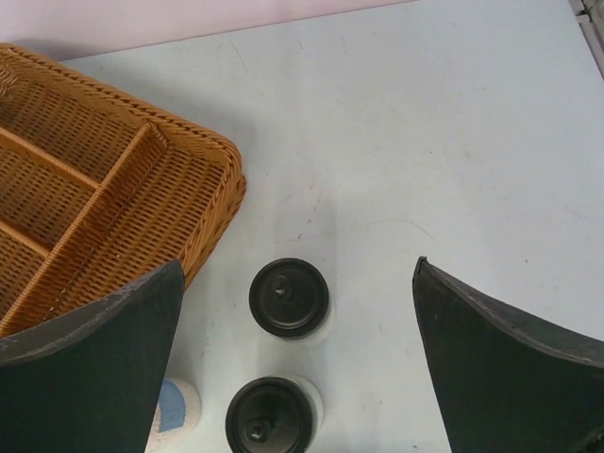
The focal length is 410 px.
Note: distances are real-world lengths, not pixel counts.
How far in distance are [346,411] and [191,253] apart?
207mm

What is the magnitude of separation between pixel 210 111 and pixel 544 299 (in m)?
0.427

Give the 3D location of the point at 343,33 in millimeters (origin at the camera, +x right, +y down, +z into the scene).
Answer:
(54, -252, 531)

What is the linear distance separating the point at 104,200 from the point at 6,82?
269 mm

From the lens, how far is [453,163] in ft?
1.480

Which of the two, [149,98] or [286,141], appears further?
[149,98]

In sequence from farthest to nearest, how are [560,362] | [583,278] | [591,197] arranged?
[591,197] → [583,278] → [560,362]

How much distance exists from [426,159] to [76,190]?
0.409m

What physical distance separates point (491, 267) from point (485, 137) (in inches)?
5.95

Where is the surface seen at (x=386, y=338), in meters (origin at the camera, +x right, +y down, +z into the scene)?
(0.082, 0.109, 0.396)

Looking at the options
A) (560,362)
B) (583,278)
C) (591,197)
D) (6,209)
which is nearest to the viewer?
(560,362)

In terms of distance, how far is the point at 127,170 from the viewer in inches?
17.31

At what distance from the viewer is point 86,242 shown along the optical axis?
1.413 feet

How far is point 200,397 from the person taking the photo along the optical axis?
1.302ft

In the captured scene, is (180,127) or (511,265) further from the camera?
(180,127)

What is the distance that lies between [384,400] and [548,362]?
33.8cm

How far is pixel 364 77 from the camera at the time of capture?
50.3cm

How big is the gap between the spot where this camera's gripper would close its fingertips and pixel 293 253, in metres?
0.287

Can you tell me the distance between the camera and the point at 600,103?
456 millimetres

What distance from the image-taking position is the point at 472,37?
507mm

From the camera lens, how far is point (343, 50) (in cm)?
52.1

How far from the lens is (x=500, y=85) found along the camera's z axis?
478 millimetres

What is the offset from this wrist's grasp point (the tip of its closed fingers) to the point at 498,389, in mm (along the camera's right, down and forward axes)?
(45, 18, -62)

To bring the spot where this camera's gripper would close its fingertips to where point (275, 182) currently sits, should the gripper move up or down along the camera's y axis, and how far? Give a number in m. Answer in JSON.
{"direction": "up", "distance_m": 0.067}

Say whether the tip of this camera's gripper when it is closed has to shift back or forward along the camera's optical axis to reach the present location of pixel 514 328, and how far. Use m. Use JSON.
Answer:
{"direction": "back", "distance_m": 0.062}

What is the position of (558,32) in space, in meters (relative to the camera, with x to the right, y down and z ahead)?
(0.314, -0.238, 0.494)

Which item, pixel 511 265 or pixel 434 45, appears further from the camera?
pixel 434 45
